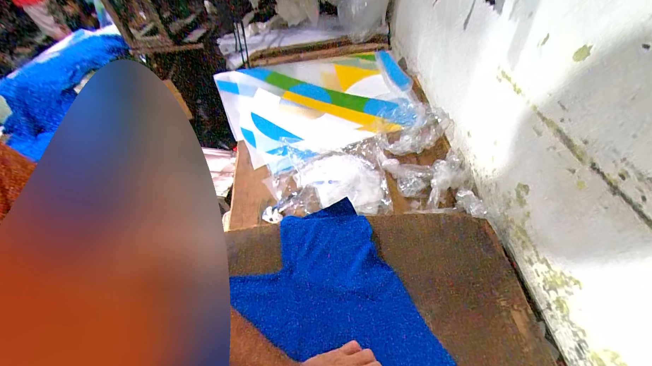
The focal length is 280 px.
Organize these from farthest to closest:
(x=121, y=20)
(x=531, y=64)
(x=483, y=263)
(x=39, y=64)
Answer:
1. (x=121, y=20)
2. (x=39, y=64)
3. (x=483, y=263)
4. (x=531, y=64)

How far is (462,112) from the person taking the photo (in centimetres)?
74.6

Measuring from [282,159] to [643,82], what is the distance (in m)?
0.661

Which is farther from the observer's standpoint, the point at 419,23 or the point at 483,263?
the point at 419,23

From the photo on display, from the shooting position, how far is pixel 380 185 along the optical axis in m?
0.701

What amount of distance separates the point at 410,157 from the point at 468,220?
0.216 m

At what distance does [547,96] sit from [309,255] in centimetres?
49.2

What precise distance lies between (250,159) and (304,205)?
0.245 m

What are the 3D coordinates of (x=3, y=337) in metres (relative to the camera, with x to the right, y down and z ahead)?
(-0.394, 0.190, 0.341)

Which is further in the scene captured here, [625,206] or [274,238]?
[274,238]

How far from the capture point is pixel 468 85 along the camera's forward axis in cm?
70.4

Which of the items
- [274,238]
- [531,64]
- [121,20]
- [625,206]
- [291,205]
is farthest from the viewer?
[121,20]

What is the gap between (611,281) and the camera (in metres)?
0.375

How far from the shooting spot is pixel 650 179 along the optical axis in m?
0.308

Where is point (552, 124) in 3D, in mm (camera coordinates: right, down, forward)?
(346, -89, 426)

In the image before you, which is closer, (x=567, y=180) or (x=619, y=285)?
(x=619, y=285)

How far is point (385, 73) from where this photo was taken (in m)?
0.970

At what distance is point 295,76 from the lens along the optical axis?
41.13 inches

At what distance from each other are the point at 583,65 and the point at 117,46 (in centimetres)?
183.8

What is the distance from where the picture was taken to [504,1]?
0.494 m

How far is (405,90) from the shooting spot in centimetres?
95.3

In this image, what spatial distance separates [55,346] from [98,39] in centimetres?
160.9

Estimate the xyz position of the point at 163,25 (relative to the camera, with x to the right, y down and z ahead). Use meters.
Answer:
(-0.795, -0.773, 1.366)
